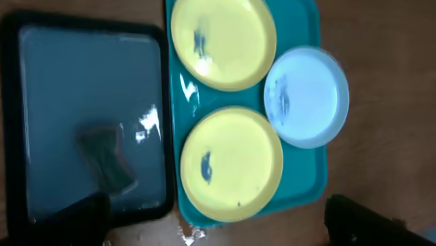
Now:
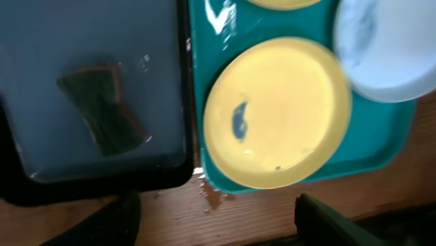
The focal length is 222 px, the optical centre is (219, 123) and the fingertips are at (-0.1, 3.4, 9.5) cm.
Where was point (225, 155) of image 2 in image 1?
[197, 194]
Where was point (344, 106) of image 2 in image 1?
[280, 153]
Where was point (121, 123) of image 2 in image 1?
[118, 169]
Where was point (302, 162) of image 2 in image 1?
[256, 198]
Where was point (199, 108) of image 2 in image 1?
[176, 157]
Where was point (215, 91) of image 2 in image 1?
[188, 144]
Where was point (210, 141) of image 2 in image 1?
[185, 184]
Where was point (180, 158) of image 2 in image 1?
[162, 197]
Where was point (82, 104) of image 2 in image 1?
[91, 153]
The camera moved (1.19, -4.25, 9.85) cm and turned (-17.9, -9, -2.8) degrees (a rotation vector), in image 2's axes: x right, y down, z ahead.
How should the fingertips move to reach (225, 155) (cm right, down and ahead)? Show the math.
In image 1: (197, 194)
Lens distortion: small
With the camera's turn undone = (197, 194) rotated by (17.9, 9, 2.8) degrees = (231, 122)
Parallax in y = 122 - 155 = -33 px
Pixels from centre = 122 - 123 = -1 px
Depth = (focal length · move down - pixels from centre · move ahead) / parallax = (222 · (-4.25) - (-1) · 9.85) / (-33) = (-943.5 - (-9.85)) / (-33) = -933.65 / (-33) = 28.3 cm
Right of the camera = (x - centre x) · depth / focal length = (225 - 219) · 28.3 / 222 = 0.8 cm
Down from the camera = (y - centre y) · depth / focal length = (155 - 123) · 28.3 / 222 = 4.1 cm
Offset = (right, down, depth) - fingertips = (0.8, 4.1, 28.3) - (-0.1, 3.4, 9.5) = (0.9, 0.7, 18.8) cm
Is that point where the fingertips would close? no
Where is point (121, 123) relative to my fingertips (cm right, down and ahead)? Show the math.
In image 1: (118, 169)
Lens distortion: small
With the camera's turn undone = (118, 169) rotated by (17.9, 9, 2.8) degrees = (158, 94)
Parallax in x = 158 - 121 = 37 px
Pixels from centre = 158 - 219 = -61 px
Depth = (focal length · move right - pixels from centre · move ahead) / parallax = (222 · 1.19 - (-61) · 9.85) / 37 = (264.18 - (-600.85)) / 37 = 865.03 / 37 = 23.4 cm
Right of the camera = (x - centre x) · depth / focal length = (121 - 219) · 23.4 / 222 = -10.3 cm
Down from the camera = (y - centre y) · depth / focal length = (123 - 123) · 23.4 / 222 = 0.0 cm
Offset = (right, down, depth) - fingertips = (-10.3, 0.0, 23.4) - (-0.1, 3.4, 9.5) = (-10.2, -3.4, 13.9) cm
Is that point where the fingertips would close? no
